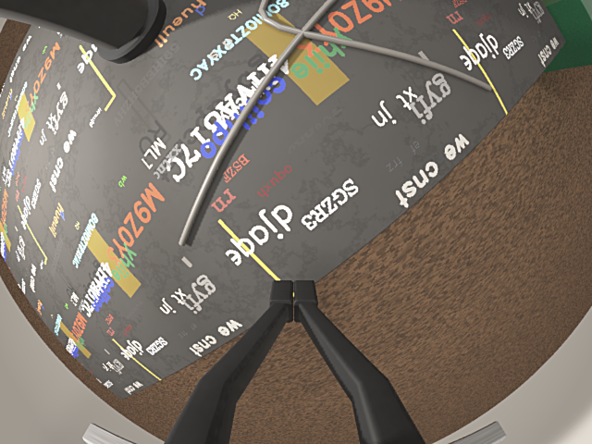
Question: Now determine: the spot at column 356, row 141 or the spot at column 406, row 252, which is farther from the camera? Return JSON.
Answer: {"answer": "spot at column 406, row 252"}

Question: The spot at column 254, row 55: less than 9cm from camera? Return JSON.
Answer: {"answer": false}

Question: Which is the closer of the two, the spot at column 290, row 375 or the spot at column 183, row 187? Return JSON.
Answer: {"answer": "spot at column 183, row 187"}

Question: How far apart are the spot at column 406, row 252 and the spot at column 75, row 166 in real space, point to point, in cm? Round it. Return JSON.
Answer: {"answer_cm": 134}

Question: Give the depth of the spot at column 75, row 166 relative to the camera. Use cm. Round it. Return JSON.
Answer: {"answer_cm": 20}

